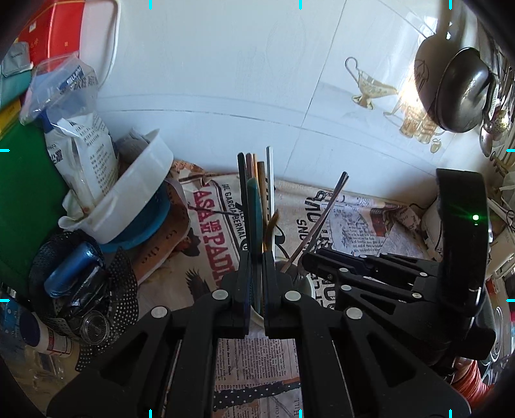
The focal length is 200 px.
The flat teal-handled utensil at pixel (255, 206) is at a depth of 0.129 meters.
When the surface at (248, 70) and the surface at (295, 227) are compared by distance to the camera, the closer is the surface at (248, 70).
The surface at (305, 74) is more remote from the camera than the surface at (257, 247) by 0.129 meters.
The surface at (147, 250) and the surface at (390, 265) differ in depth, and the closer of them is the surface at (390, 265).
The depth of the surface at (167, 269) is 0.281 meters.
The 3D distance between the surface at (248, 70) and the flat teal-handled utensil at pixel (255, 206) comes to 0.237 meters.
